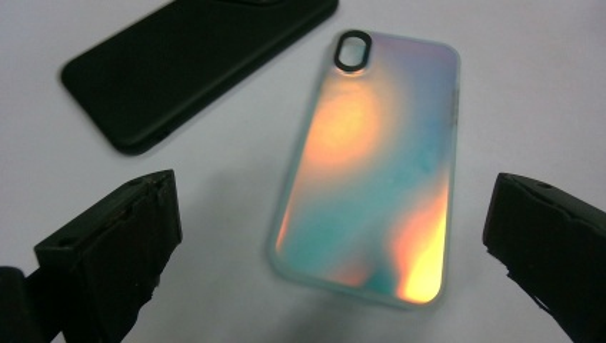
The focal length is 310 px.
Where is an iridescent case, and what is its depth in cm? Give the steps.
Pixel: (360, 233)
Edges: (298, 152), (452, 180)
Apparent size = √((452 − 298)² + (180 − 152)²) = 157 px
True size ≈ 7.8 cm
Depth = focal length × true size / apparent size = 310 × 7.8 / 157 = 15.4 cm
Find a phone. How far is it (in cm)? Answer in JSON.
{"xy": [147, 77], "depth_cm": 16.8}
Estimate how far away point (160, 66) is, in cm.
17.1
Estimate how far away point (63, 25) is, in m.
0.197
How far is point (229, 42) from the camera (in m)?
0.178
